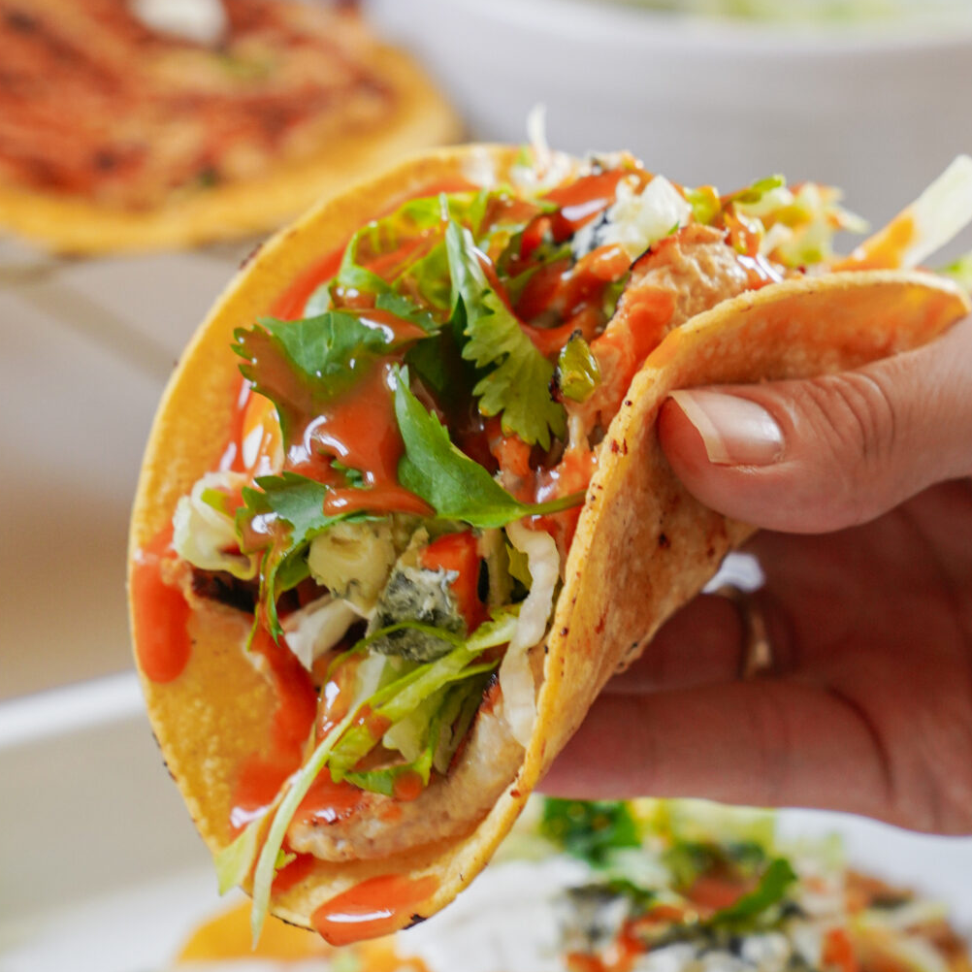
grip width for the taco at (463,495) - 6.7 cm
